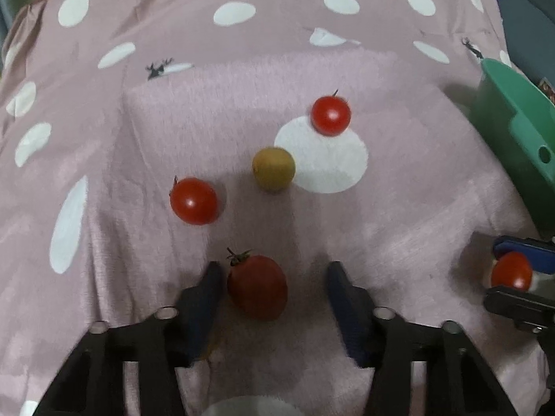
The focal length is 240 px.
> Give your best guess for how wide the tan round fruit at (273, 169) is.
Options: 2.6 cm | 1.3 cm
2.6 cm
> Work out how far the tan round fruit at (273, 169) is from the camera's viewpoint.
Options: 137.0 cm | 13.8 cm | 63.8 cm | 29.7 cm
13.8 cm
